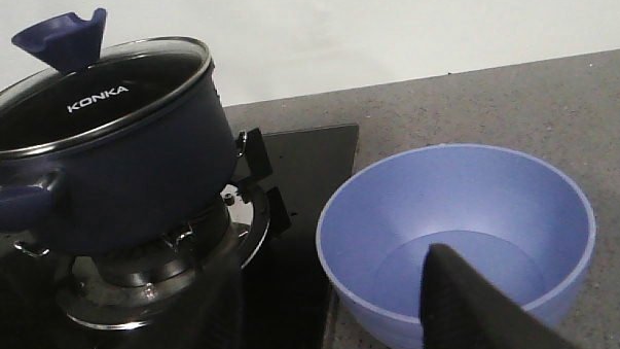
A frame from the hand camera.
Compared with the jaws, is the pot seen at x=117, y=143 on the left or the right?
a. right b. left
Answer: b
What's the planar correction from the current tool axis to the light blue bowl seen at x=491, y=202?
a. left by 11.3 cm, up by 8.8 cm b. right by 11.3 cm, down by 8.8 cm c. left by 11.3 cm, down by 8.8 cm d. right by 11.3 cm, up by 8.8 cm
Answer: b
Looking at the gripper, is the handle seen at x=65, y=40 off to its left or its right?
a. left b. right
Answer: a
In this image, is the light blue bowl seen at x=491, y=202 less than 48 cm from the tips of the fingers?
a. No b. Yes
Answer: b
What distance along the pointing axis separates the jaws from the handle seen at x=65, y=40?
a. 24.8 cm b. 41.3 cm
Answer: a
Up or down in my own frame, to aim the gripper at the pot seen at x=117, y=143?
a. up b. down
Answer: b
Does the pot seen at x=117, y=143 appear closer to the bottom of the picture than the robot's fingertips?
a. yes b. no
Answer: b
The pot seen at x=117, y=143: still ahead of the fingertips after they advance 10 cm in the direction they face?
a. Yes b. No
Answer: a
